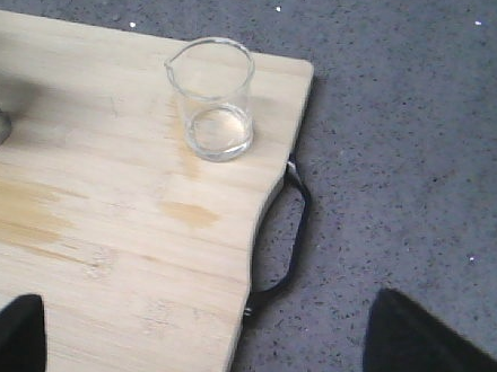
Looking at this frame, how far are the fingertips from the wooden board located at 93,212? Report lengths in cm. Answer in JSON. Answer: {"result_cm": 22.1}
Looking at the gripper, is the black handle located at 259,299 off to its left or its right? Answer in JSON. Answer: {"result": "right"}
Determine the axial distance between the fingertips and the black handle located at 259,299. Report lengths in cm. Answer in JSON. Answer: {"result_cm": 15.5}
